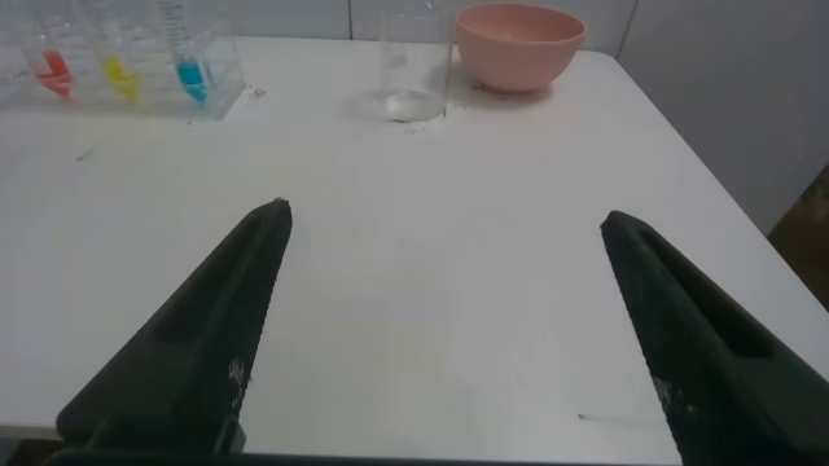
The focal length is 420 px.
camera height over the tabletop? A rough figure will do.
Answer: 22 centimetres
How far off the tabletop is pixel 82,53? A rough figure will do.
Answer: 5 centimetres
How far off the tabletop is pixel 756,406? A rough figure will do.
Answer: 15 centimetres
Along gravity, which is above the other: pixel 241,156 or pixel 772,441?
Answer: pixel 772,441
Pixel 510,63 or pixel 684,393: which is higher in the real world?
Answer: pixel 684,393
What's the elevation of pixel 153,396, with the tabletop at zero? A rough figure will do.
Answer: 15 centimetres
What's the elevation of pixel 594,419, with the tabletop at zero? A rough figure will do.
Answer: 0 centimetres
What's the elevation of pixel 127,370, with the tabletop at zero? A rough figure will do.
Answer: 15 centimetres
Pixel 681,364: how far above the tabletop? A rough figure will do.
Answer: 14 centimetres
